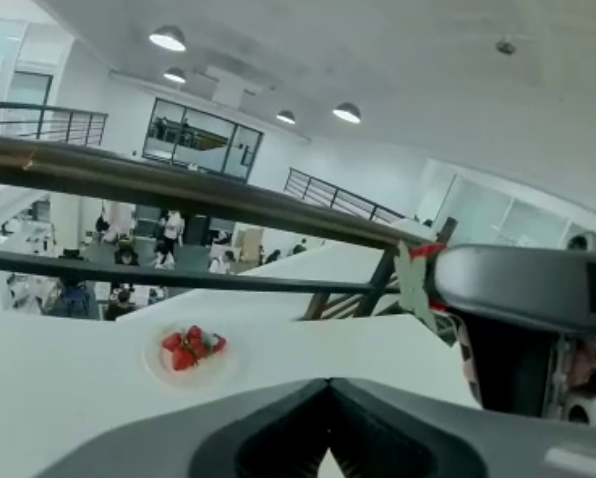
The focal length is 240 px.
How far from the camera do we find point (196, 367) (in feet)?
1.135

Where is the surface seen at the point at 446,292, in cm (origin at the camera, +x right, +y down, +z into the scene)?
(5.6, 2.0, 8.1)

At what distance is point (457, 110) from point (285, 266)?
169.13 inches

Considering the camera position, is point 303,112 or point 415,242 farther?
point 303,112

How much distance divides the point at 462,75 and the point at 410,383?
4.712m

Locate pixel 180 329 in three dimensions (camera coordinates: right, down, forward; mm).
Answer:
(-203, 150, 387)

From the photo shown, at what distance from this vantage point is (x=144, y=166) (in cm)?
41.3

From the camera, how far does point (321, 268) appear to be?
2.464 metres

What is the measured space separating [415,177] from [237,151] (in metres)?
4.978

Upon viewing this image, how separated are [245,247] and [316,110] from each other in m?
4.327

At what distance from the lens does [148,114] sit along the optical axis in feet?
19.484

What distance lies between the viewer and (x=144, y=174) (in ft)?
1.350

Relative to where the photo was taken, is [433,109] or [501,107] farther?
[433,109]

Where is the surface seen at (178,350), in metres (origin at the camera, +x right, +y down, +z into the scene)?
(-0.187, 0.167, 0.341)

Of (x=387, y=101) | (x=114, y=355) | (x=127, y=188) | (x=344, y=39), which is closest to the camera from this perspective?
(x=114, y=355)

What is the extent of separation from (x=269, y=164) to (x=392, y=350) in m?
7.151

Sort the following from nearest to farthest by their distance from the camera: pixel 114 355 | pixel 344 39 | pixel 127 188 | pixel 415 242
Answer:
1. pixel 114 355
2. pixel 127 188
3. pixel 415 242
4. pixel 344 39

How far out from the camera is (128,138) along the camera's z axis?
597.9 centimetres

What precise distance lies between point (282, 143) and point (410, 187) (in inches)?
153.94

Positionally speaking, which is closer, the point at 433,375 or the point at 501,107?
the point at 433,375

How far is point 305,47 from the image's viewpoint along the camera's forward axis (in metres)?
4.352

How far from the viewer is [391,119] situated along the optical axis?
16.272ft

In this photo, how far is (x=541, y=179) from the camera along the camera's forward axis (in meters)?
2.990
